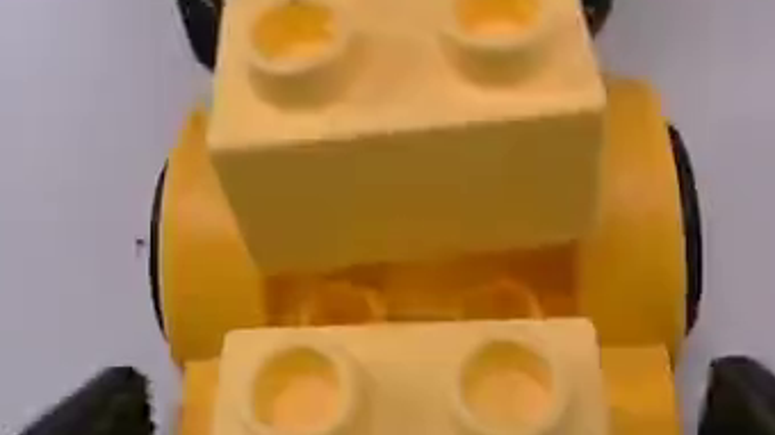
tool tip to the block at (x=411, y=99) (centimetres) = 4.0
